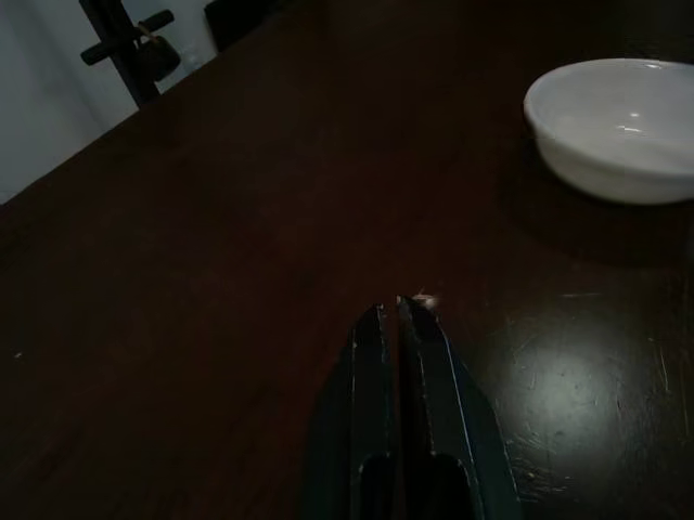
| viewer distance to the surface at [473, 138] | 30.5 cm |
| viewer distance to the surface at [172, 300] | 24.0 cm |
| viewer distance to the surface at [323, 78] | 40.9 cm |
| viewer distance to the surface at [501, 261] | 22.6 cm |
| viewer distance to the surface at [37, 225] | 31.4 cm |
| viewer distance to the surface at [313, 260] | 24.4 cm |
